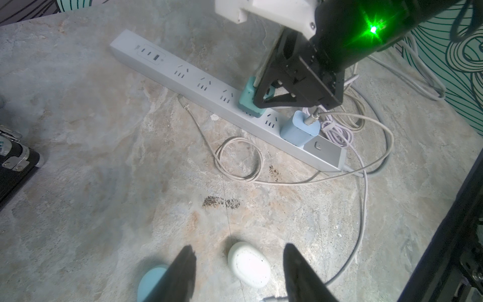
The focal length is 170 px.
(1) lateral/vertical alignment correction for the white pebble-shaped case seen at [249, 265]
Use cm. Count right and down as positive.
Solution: [+1, +13]
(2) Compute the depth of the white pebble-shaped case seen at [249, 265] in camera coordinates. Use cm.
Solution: 21
